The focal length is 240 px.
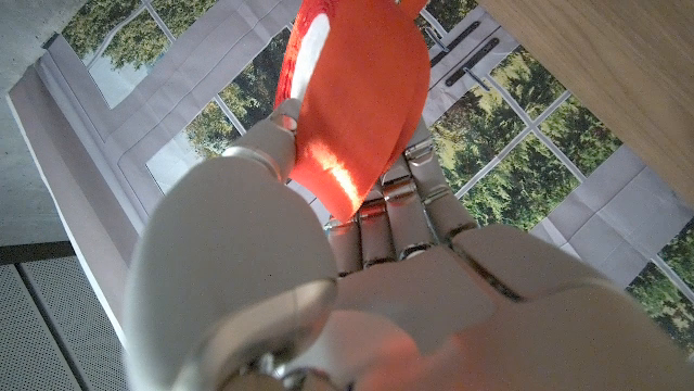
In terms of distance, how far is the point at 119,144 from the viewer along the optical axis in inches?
20.47

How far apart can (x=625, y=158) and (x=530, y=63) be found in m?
0.21

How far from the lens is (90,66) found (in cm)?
55.2

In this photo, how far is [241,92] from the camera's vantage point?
48.6 centimetres

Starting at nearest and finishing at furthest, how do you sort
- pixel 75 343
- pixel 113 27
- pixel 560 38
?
pixel 560 38, pixel 113 27, pixel 75 343

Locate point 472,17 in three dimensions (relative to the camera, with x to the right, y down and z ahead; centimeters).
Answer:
(24.0, -31.1, 44.5)

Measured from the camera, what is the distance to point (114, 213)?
50.6 cm

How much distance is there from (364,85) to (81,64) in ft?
2.63

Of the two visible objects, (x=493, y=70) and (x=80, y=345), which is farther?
(x=80, y=345)

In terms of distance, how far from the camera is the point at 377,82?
0.312ft

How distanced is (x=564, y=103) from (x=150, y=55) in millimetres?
824

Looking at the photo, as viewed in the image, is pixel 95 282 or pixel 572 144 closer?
pixel 572 144

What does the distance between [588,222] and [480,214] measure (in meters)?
0.17

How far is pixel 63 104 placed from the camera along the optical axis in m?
0.56

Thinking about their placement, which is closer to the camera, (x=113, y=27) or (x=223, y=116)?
(x=223, y=116)

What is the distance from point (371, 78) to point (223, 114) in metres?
0.48

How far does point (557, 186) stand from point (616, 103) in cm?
13.3

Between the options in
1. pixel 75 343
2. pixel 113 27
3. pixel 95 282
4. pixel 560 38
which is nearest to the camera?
pixel 560 38

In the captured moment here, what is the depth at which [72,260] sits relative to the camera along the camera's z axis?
1100 millimetres

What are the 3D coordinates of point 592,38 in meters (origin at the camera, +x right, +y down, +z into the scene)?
(0.355, -0.213, 0.342)

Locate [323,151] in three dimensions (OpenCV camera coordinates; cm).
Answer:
(-0.8, -1.9, 10.0)

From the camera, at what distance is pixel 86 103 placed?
0.55 meters

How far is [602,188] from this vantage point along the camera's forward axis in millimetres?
401
